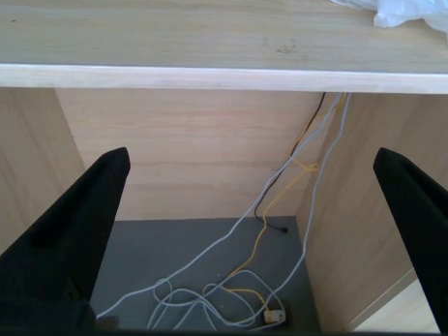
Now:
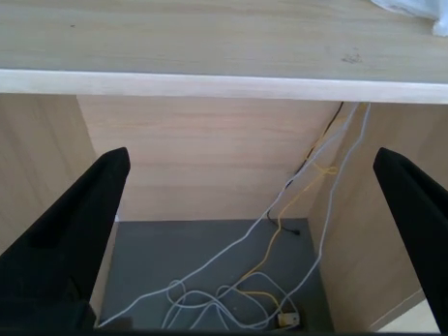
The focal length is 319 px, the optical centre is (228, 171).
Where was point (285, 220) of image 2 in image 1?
[273, 218]
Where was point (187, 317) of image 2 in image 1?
[173, 315]
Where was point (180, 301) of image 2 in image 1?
[166, 299]
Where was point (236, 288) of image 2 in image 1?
[223, 285]
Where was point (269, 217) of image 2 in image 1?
[256, 215]
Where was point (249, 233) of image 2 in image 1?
[233, 231]
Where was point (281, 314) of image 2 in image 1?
[267, 311]
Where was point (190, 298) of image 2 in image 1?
[176, 296]
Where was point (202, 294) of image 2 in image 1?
[189, 292]
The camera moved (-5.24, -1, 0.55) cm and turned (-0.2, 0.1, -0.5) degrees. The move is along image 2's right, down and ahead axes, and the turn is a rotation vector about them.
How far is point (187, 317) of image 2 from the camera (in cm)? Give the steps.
Match in image 1: (173, 315)
Lens distortion: small
With the camera's turn undone = (173, 315) rotated by (0.2, -0.1, 0.5) degrees = (171, 313)
Shift in x = 171 − 187 = -16 px
Pixels from centre = 171 − 228 = -57 px
Depth = (focal length × move right − pixels from centre × move ahead) ÷ shift = (319 × (-5.24) − (-57) × 0.55) ÷ (-16) = (-1671.56 − (-31.35)) ÷ (-16) = -1640.21 ÷ (-16) = 102.5 cm
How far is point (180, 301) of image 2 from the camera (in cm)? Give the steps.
Match in image 1: (166, 299)
Lens distortion: small
With the camera's turn undone = (166, 299) rotated by (0.2, -0.1, 0.5) degrees = (164, 297)
Shift in x = 164 − 180 = -16 px
Pixels from centre = 164 − 228 = -64 px
Depth = (focal length × move right − pixels from centre × move ahead) ÷ shift = (319 × (-5.24) − (-64) × 0.55) ÷ (-16) = (-1671.56 − (-35.2)) ÷ (-16) = -1636.36 ÷ (-16) = 102.3 cm
